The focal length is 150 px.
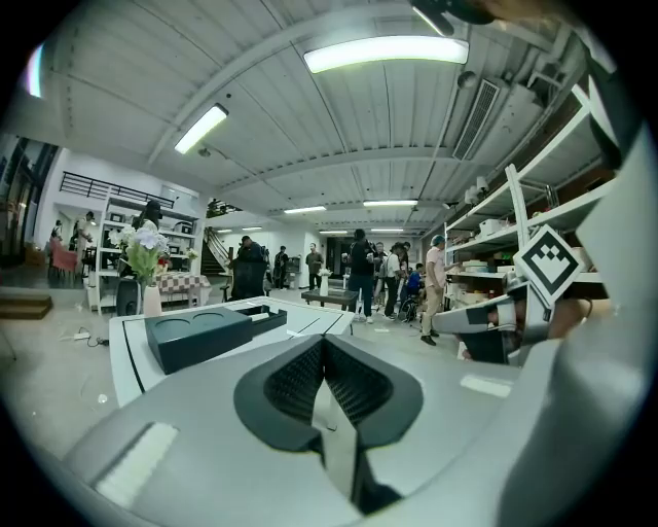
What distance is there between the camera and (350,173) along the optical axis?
115.62 inches

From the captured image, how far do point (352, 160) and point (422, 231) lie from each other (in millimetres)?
3779

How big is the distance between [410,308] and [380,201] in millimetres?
2386

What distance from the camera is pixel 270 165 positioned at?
271.7cm

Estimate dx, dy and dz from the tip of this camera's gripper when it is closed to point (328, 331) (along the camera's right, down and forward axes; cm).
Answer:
(0.4, 19.0, 39.1)

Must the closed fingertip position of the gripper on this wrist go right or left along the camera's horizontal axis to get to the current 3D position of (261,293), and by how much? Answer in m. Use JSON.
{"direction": "left", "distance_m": 0.947}

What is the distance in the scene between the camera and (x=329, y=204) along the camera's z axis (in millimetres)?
4621

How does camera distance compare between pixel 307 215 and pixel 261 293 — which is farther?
pixel 307 215

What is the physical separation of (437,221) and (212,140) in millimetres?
6154

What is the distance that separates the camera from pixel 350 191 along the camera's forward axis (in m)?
3.776

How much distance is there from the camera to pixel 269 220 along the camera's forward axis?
5237 mm

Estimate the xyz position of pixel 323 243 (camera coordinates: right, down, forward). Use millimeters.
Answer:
(-55, -612, 5392)

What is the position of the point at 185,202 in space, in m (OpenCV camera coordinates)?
(-5.974, -2.517, 5.070)

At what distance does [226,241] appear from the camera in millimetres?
4848

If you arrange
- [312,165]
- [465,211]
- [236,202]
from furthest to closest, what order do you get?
[236,202] → [465,211] → [312,165]

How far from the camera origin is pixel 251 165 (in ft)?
8.784

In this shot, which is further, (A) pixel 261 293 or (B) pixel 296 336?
(A) pixel 261 293

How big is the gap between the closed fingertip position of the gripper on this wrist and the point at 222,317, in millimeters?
393

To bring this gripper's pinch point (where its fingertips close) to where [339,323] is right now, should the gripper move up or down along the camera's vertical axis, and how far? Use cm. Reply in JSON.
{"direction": "down", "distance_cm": 19.6}

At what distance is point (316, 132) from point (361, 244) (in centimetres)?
181.4

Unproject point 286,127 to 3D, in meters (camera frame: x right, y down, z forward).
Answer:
(-0.552, -1.923, 1.780)

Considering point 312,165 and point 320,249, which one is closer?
point 312,165

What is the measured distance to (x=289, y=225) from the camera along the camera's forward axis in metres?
5.268

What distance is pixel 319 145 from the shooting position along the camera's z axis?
218.2 cm

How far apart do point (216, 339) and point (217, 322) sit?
46mm

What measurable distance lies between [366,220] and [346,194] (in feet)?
4.853

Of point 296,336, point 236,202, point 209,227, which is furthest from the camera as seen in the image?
point 209,227
